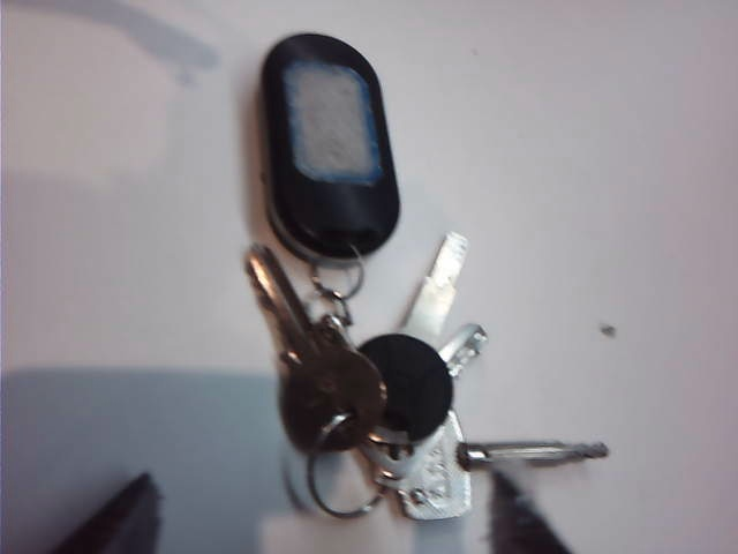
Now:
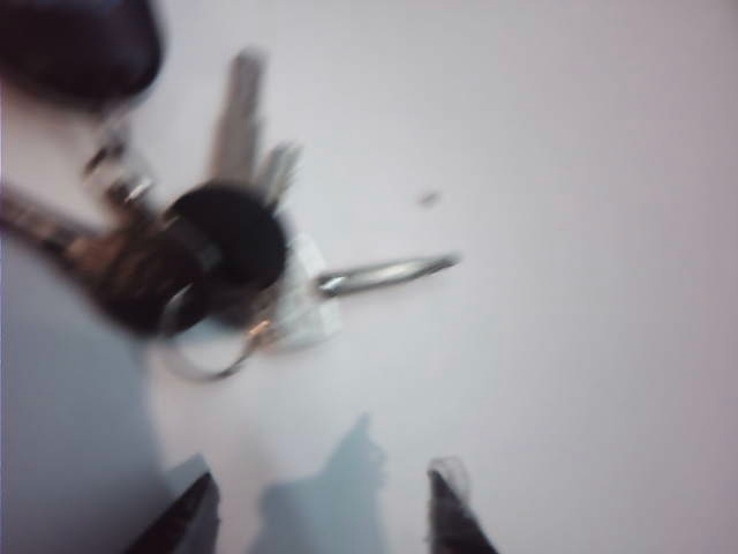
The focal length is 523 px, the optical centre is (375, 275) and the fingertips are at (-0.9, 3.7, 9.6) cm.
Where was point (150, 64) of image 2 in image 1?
[385, 232]
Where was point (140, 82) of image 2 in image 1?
[371, 244]
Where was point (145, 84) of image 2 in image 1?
[376, 248]
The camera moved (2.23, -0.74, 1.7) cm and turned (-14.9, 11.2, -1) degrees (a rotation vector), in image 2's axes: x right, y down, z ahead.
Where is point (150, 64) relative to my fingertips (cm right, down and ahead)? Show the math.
Same point in image 1: (385, 232)
Lens distortion: small
Without the rotation = (385, 232) rotated by (14.9, -11.2, 1) degrees = (281, 86)
Parallax in x = 281 - 150 = 131 px
Pixels from centre = 281 - 375 = -94 px
Depth = (focal length × move right - pixels from centre × move ahead) / parallax = (523 × 2.23 - (-94) × 1.7) / 131 = (1166.29 - (-159.8)) / 131 = 1326.09 / 131 = 10.1 cm
Right of the camera = (x - centre x) × depth / focal length = (150 - 375) × 10.1 / 523 = -4.3 cm
Down from the camera = (y - centre y) × depth / focal length = (64 - 275) × 10.1 / 523 = -4.1 cm
From the fingertips = (right, down, depth) - fingertips = (-4.3, -4.1, 10.1) - (-0.9, 3.7, 9.6) = (-3.4, -7.8, 0.5) cm
Between the fingers? no
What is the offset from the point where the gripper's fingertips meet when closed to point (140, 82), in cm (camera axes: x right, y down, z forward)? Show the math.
Same point in image 1: (371, 244)
Lens distortion: small
Without the rotation = (371, 244) rotated by (14.9, -11.2, 1) degrees = (266, 98)
Parallax in x = 266 - 140 = 126 px
Pixels from centre = 266 - 375 = -109 px
Depth = (focal length × move right - pixels from centre × move ahead) / parallax = (523 × 2.23 - (-109) × 1.7) / 126 = (1166.29 - (-185.3)) / 126 = 1351.59 / 126 = 10.7 cm
Right of the camera = (x - centre x) × depth / focal length = (140 - 375) × 10.7 / 523 = -4.8 cm
Down from the camera = (y - centre y) × depth / focal length = (82 - 275) × 10.7 / 523 = -3.9 cm
From the fingertips = (right, down, depth) - fingertips = (-4.8, -3.9, 10.7) - (-0.9, 3.7, 9.6) = (-3.9, -7.6, 1.1) cm
Between the fingers? no
